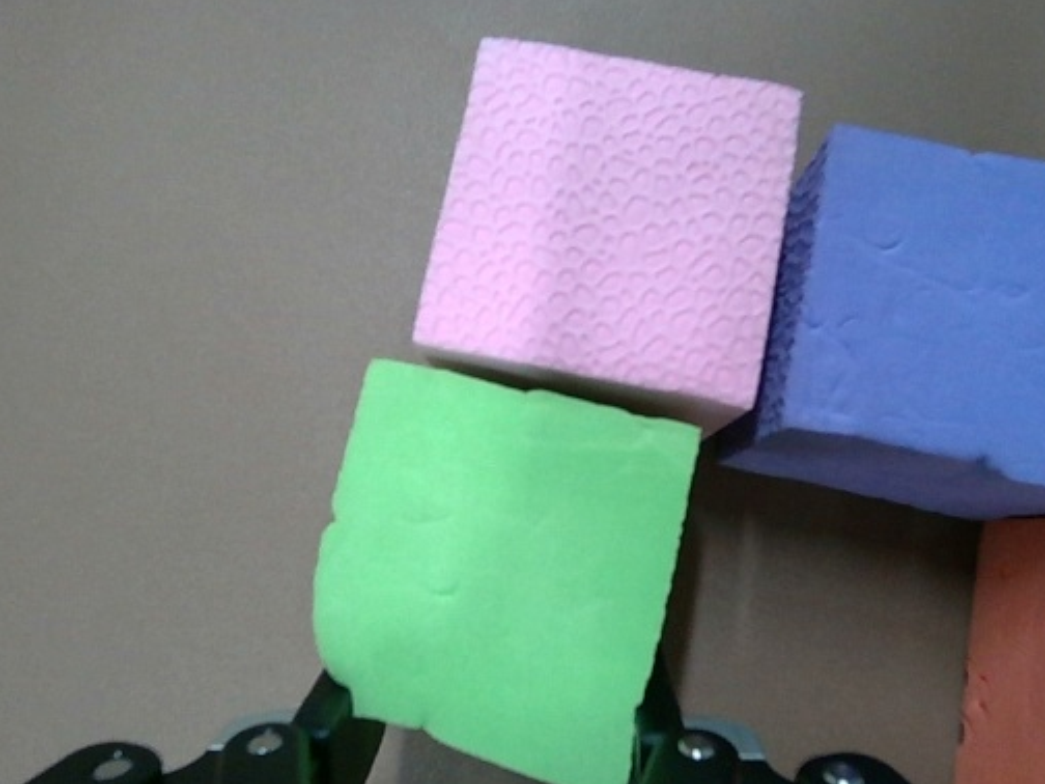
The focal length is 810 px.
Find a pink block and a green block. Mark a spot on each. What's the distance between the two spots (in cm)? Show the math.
Pink block: pixel (608, 249), depth ≈ 13.9 cm
Green block: pixel (500, 544), depth ≈ 13.1 cm
Difference across the image ≈ 5.2 cm
Depth difference = 13.9 - 13.1 = 0.8 cm
Total distance = √(difference across the image² + depth difference²) = √(5.2² + 0.8²) = 5.3 cm
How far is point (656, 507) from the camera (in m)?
0.13
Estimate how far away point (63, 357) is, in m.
0.20
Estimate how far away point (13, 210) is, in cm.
21.1
